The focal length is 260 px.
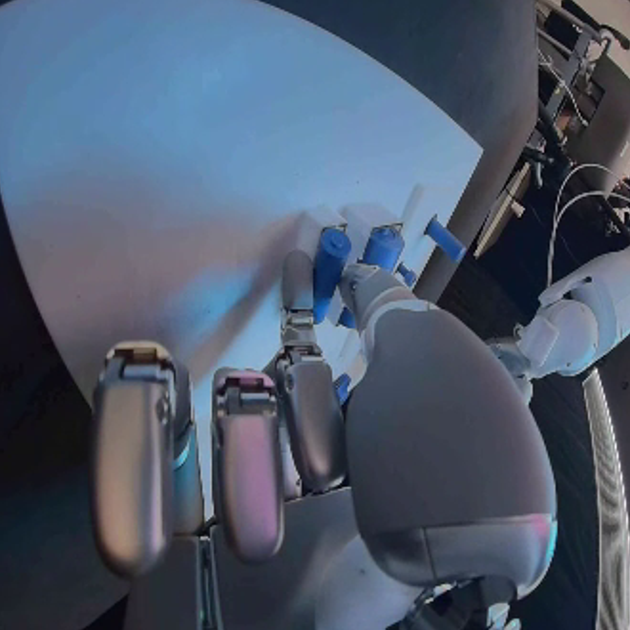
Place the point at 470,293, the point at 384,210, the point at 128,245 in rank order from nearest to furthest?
the point at 128,245
the point at 384,210
the point at 470,293

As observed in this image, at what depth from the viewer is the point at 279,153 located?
0.309ft

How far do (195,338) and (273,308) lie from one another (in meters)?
0.05

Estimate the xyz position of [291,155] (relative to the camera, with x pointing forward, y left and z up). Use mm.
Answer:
(98, 10, 52)

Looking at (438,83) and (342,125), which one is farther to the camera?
(438,83)

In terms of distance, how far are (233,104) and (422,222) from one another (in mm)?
196

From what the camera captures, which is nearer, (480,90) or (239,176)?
(239,176)

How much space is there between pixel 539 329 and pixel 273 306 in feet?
1.10

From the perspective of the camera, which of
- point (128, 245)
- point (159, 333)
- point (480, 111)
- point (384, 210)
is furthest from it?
point (480, 111)

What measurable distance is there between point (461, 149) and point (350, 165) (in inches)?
6.49

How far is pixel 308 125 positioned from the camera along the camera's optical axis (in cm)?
9.5

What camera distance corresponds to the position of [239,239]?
10.5 centimetres

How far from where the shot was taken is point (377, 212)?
0.494 feet

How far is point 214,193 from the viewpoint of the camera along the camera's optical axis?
0.279ft

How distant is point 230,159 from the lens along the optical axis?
8.2cm

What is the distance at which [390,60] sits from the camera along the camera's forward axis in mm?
98

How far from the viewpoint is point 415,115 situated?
0.14 meters

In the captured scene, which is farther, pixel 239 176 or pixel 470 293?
pixel 470 293

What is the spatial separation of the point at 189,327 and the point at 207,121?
2.76 inches

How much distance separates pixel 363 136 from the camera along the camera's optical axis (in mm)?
118

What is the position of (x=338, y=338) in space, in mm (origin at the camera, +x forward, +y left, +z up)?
(257, -24, -19)

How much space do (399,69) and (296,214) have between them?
8.1 centimetres

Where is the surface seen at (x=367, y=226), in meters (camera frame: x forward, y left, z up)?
(0.135, -0.028, 0.039)
